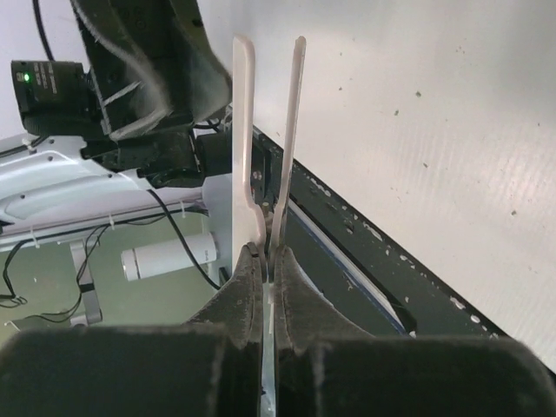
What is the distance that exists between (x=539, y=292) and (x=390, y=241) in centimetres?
11.5

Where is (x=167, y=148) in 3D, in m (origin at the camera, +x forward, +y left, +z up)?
(0.485, 0.144, 0.079)

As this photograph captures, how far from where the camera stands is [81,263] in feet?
2.75

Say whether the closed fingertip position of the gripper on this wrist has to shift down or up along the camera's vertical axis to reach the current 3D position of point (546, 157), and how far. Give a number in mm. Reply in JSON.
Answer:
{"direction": "up", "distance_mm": 41}

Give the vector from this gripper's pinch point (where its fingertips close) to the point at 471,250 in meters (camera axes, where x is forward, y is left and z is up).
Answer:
(0.079, -0.121, -0.009)

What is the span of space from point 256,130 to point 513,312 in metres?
0.39

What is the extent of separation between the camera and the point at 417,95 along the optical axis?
246 mm

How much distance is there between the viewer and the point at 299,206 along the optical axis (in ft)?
1.44

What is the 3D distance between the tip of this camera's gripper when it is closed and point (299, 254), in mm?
304

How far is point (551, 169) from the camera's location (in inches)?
7.02

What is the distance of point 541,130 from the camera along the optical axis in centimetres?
17.9

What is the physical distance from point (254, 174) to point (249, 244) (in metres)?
0.37

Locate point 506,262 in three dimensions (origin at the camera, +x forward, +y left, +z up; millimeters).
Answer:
(209, -127, -30)

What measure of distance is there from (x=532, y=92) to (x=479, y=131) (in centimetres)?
3.4

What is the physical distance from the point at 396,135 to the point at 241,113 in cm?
16.2

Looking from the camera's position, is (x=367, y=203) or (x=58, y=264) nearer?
(x=367, y=203)

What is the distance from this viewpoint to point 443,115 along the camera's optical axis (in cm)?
22.9

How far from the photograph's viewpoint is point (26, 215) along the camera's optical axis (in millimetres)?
467

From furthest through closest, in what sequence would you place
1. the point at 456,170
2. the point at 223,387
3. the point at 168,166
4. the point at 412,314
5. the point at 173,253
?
the point at 173,253 > the point at 168,166 > the point at 412,314 > the point at 456,170 > the point at 223,387

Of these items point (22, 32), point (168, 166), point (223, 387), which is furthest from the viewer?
point (22, 32)

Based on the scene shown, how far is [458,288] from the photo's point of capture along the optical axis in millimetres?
244

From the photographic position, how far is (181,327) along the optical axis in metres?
0.03

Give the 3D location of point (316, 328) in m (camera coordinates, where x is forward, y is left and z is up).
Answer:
(0.073, -0.007, -0.023)

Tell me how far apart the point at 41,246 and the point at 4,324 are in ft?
0.75

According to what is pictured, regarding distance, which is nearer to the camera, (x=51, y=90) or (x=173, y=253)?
(x=51, y=90)

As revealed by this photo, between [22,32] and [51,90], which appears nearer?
[51,90]

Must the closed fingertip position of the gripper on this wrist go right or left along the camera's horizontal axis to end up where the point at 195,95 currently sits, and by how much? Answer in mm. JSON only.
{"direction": "left", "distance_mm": 51}
